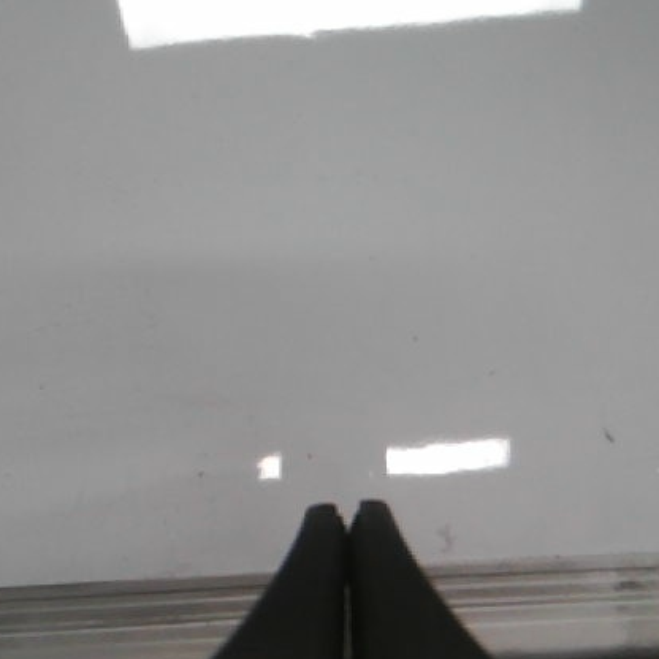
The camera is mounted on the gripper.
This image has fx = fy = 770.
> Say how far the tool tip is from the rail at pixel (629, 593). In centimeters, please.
The fingertips are 7.2 centimetres from the rail at pixel (629, 593).
